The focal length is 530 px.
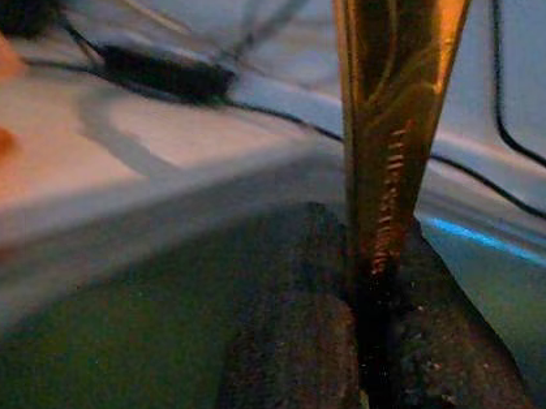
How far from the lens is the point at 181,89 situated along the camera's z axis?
0.53 meters

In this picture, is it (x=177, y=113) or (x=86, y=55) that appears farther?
(x=86, y=55)

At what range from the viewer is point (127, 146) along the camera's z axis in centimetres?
38.4

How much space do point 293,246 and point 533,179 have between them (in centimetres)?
39.0

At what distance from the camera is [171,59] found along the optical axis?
1.790ft

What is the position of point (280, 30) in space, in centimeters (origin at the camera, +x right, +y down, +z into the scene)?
(0.8, -16.7, 49.6)

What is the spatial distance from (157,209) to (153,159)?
3.10 inches

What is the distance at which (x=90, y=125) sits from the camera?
409 millimetres

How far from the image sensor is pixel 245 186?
0.36m

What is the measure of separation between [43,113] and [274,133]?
18.8 cm

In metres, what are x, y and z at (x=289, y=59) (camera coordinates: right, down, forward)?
(0.017, -0.142, 0.507)

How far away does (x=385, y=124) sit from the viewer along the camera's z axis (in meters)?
0.06

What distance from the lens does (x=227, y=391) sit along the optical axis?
0.06 meters

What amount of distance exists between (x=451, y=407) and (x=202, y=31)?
543 millimetres

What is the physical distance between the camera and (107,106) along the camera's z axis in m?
0.46

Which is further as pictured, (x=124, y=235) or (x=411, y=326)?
(x=124, y=235)
